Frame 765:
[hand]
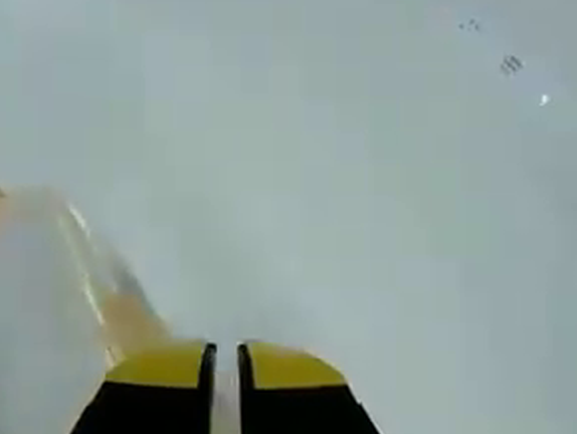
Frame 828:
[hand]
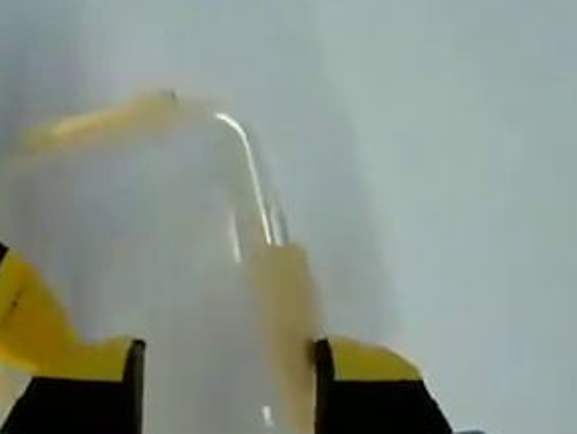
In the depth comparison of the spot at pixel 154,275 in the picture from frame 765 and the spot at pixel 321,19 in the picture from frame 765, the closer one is the spot at pixel 154,275 in the picture from frame 765.
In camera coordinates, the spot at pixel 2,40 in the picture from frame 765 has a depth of 24.8 centimetres.
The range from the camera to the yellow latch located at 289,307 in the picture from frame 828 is 19.9 centimetres.
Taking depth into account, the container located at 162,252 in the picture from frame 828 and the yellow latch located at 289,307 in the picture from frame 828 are 6.8 centimetres apart.
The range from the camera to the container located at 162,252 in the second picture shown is 20.2 centimetres.
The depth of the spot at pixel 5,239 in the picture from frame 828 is 20.1 centimetres.
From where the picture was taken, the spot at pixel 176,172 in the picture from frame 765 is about 22.4 centimetres away.
